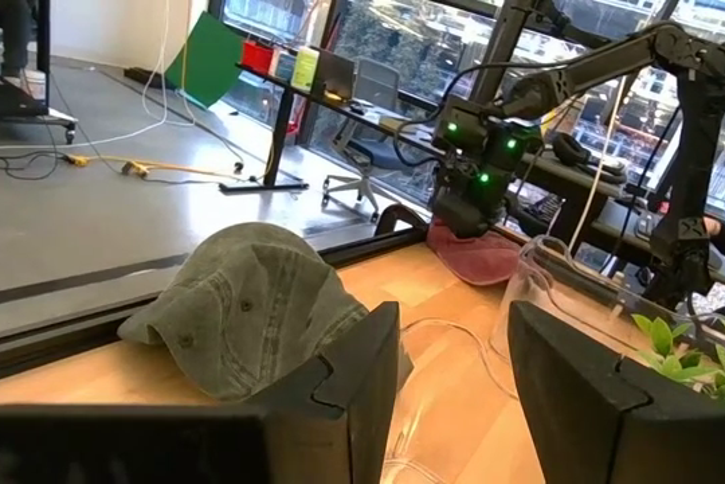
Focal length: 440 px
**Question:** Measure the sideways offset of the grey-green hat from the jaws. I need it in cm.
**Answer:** 13.6 cm to the left

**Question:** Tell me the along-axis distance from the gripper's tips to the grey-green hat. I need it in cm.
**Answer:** around 20.4 cm

